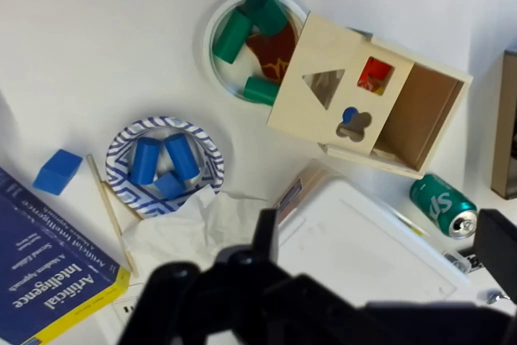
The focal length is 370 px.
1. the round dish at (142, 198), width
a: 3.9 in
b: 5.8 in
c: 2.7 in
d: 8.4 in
b
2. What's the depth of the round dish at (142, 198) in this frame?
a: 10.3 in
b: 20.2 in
b
